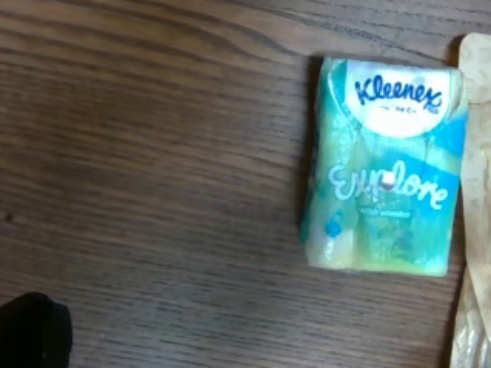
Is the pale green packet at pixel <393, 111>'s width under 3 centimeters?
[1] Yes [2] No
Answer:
[2]
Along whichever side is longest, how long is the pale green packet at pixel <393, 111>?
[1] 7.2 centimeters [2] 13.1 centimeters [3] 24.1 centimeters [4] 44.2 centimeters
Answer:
[1]
